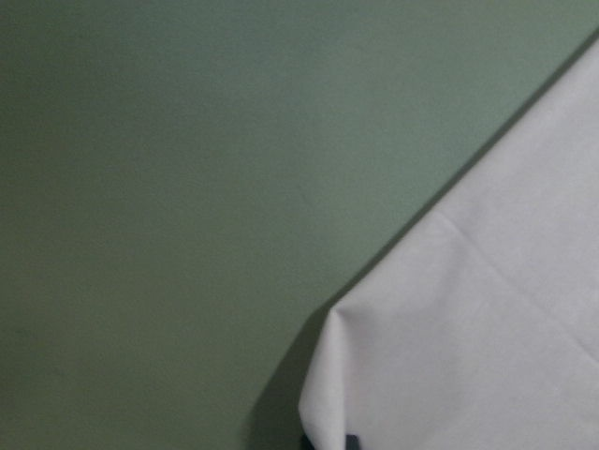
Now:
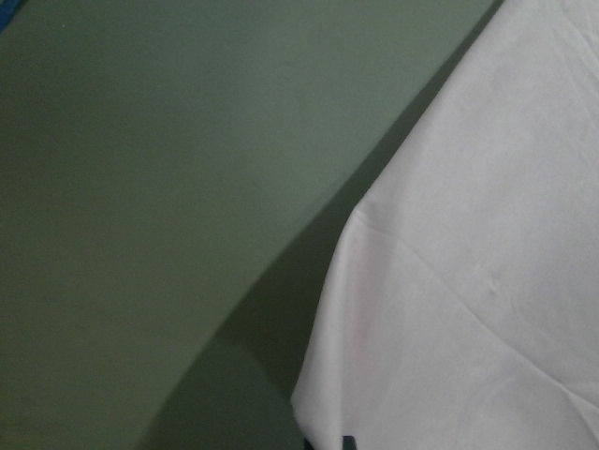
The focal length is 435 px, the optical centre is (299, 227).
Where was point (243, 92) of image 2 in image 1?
[296, 78]
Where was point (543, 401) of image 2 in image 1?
out of view
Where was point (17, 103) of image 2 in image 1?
[10, 74]
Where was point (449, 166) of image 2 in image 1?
[562, 192]
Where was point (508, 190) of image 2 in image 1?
out of view
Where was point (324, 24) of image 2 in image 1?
[405, 0]
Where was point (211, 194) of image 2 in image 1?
[246, 207]
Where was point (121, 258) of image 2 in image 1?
[121, 282]
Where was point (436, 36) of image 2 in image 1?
[549, 23]
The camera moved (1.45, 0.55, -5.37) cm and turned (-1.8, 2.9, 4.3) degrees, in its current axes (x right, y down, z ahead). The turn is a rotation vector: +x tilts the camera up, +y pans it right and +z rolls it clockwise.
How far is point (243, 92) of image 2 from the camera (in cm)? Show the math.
Same point in image 1: (296, 78)
Lens distortion: small
With the camera's turn undone = (296, 78) rotated by (1.8, -2.9, -4.3) degrees = (262, 64)
Shift in y = 64 - 92 = -28 px
Pixels from centre = 64 - 227 = -163 px
Depth = (focal length × move down - pixels from centre × move ahead) / shift = (435 × 0.55 - (-163) × (-5.37)) / (-28) = (239.25 - 875.31) / (-28) = -636.06 / (-28) = 22.7 cm
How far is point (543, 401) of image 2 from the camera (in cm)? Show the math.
Same point in image 1: out of view, so can't triangulate
Depth ≈ 21.6 cm
